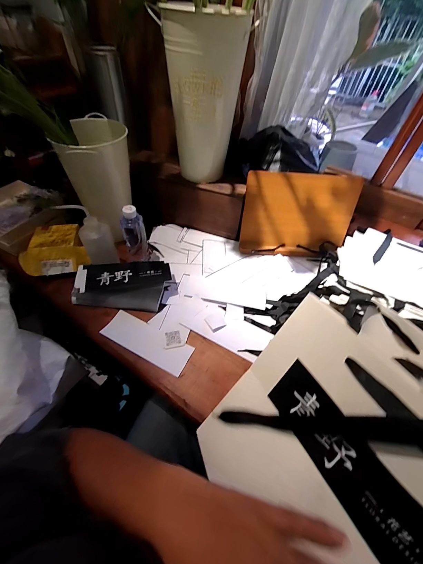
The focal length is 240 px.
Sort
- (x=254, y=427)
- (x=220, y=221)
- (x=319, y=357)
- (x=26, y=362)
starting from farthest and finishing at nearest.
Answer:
(x=220, y=221), (x=26, y=362), (x=254, y=427), (x=319, y=357)

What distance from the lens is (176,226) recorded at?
31.51 inches

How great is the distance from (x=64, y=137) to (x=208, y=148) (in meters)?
0.334

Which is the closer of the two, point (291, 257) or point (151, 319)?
point (151, 319)

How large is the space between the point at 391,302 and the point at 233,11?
0.630 meters

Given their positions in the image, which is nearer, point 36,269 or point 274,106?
point 36,269

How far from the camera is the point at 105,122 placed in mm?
638

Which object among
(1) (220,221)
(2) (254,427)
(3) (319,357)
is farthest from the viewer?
(1) (220,221)

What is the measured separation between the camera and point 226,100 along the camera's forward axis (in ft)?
1.891

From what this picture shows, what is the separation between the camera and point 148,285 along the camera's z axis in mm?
605

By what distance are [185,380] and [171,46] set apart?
692 millimetres

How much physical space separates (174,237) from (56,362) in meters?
0.450

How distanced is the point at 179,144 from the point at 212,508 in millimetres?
736

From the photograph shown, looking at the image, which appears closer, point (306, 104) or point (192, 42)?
point (192, 42)

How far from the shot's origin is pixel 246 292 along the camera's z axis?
64.9cm

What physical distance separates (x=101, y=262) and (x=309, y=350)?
553mm

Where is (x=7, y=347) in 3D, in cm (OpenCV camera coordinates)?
(-35.9, 11.5, 43.0)

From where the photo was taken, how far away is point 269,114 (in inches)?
28.88

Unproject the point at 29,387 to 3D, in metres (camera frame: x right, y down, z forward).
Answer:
(-0.324, 0.187, 0.434)

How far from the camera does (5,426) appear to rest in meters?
0.390

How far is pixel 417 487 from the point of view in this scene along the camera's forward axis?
188 millimetres

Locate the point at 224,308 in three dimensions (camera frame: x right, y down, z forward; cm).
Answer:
(3.3, 6.6, 62.1)

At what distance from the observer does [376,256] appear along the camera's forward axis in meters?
0.622
